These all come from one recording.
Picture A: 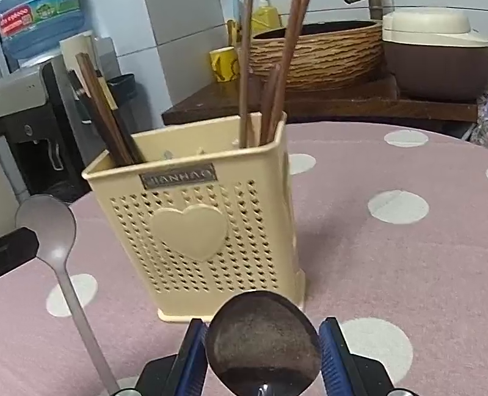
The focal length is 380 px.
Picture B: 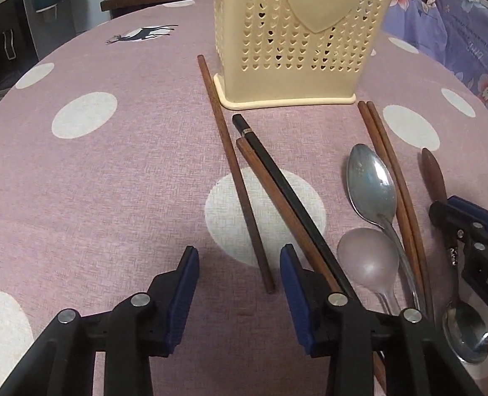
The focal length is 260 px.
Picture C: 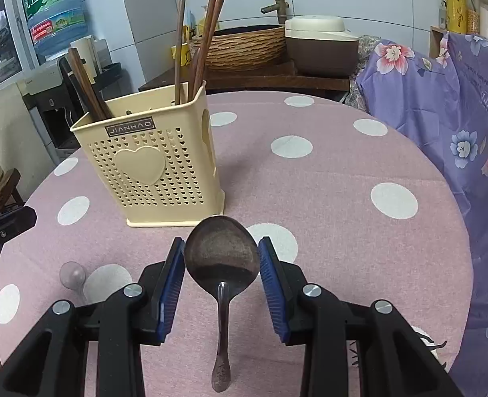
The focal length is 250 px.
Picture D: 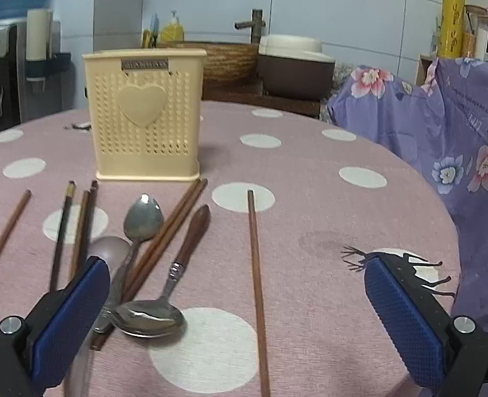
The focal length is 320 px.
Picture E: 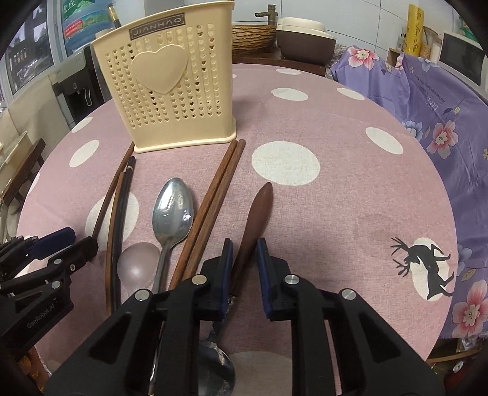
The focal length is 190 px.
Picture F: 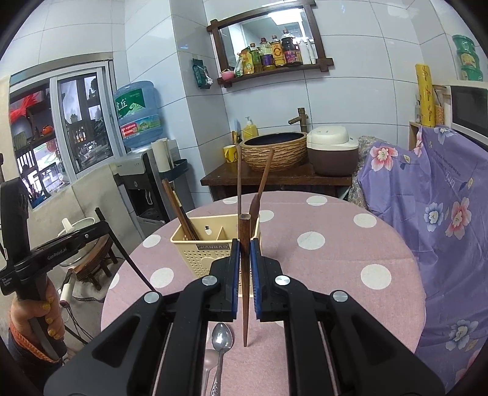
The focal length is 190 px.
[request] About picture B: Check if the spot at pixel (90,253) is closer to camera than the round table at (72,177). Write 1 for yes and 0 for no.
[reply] 1
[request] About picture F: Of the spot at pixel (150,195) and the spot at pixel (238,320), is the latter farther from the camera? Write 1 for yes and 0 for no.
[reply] 0
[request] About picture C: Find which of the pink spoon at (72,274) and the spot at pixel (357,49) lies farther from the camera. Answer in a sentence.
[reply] My answer is the spot at pixel (357,49).
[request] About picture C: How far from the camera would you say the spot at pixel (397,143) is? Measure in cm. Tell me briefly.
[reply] 37.5 centimetres or so.
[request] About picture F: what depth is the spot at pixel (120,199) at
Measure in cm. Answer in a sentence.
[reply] I'd estimate 103.9 centimetres.
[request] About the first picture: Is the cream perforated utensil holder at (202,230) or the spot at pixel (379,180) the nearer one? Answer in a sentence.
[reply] The cream perforated utensil holder at (202,230) is closest.
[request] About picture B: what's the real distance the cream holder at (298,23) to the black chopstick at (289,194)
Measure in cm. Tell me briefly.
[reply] About 12.0 centimetres, straight-line.
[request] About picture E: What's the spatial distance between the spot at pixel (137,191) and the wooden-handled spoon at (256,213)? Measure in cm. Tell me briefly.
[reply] Somewhere around 12.1 centimetres.
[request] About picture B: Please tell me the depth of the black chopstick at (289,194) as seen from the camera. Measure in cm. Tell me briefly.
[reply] 15.2 centimetres or so.
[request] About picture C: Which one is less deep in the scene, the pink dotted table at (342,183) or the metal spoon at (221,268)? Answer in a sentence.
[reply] The closer one is the metal spoon.
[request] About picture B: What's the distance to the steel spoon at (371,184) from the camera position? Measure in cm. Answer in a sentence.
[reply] The camera is 14.6 centimetres from the steel spoon at (371,184).
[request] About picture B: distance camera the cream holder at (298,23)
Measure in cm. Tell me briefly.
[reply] 14.6 centimetres from the camera.
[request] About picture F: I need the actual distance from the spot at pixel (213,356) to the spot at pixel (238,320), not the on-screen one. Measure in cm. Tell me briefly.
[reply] Just about 8.5 centimetres.
